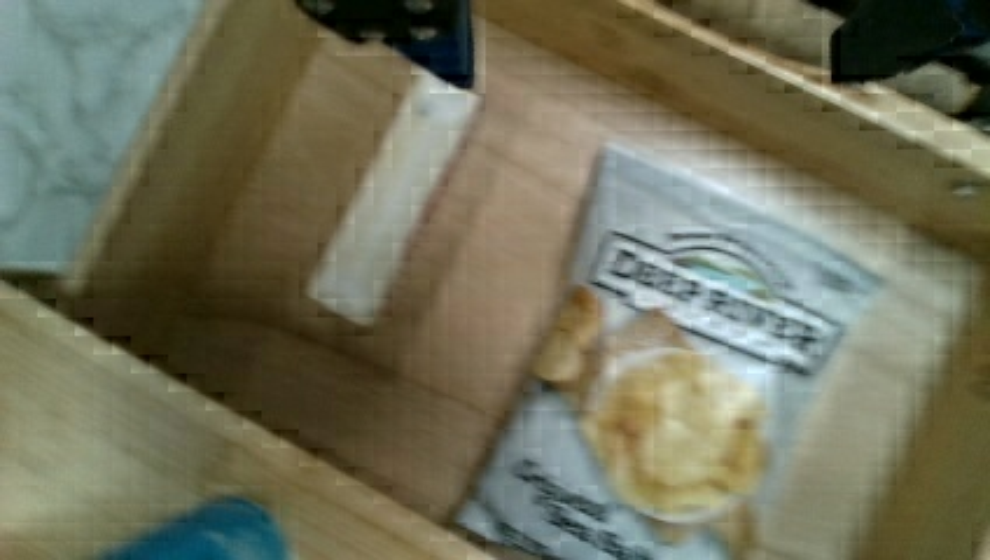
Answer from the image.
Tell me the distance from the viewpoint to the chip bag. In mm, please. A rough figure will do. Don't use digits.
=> three hundred six millimetres
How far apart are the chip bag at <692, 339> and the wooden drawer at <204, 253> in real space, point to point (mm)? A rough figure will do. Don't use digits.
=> two hundred thirty-four millimetres
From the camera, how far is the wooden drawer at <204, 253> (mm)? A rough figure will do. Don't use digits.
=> three hundred fifty-three millimetres
